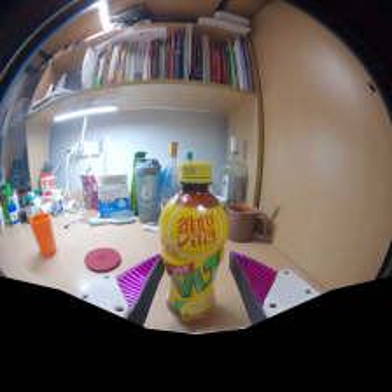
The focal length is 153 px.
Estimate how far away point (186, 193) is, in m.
0.122
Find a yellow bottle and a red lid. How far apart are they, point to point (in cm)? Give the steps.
Yellow bottle: pixel (193, 245), depth: about 11.1 cm
Red lid: pixel (104, 259), depth: about 26.5 cm
Offset across the image: about 22.5 cm
Depth offset = 26.5 - 11.1 = 15.4 cm
Straight-line distance = sqrt(offset across the image^2 + depth offset^2) = sqrt(22.5^2 + 15.4^2) = 27.3 cm
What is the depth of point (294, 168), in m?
0.327
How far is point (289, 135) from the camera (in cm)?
33.0
